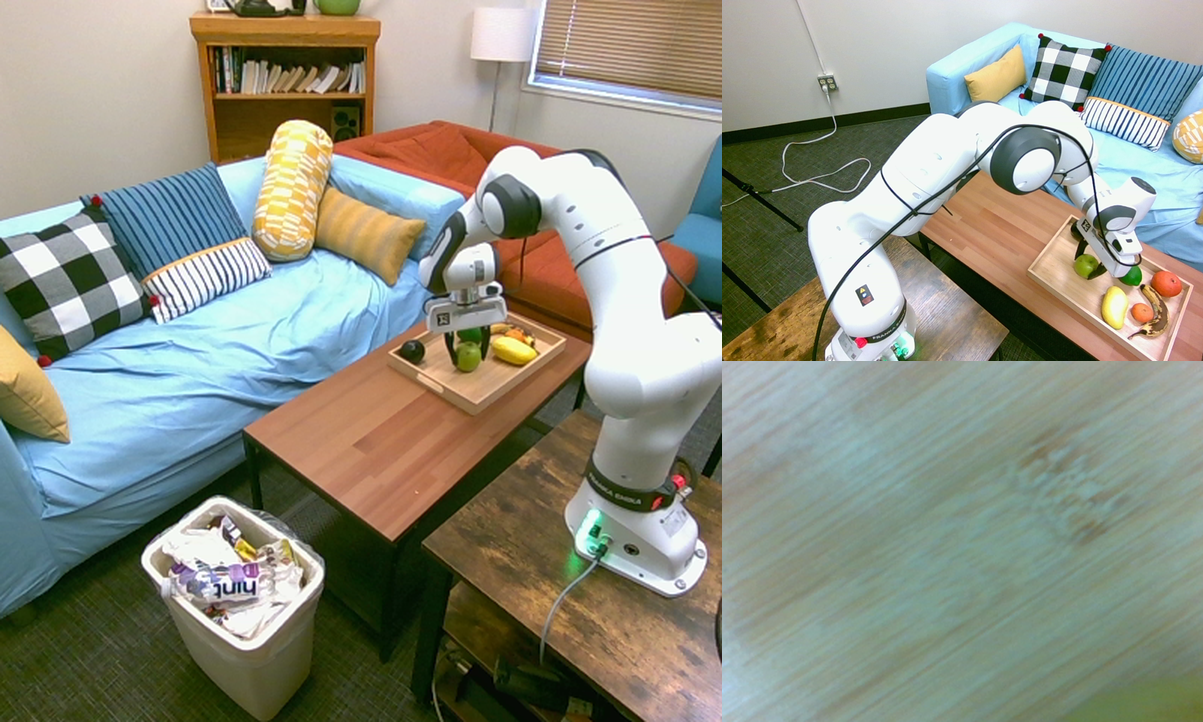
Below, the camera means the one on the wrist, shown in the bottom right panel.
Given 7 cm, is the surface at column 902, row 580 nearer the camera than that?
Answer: No
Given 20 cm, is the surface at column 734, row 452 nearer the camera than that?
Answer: Yes
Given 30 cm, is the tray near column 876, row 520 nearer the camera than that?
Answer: Yes
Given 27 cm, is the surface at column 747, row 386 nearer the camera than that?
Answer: Yes
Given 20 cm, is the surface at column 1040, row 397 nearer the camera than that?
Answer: Yes
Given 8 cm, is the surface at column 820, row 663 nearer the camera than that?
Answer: No
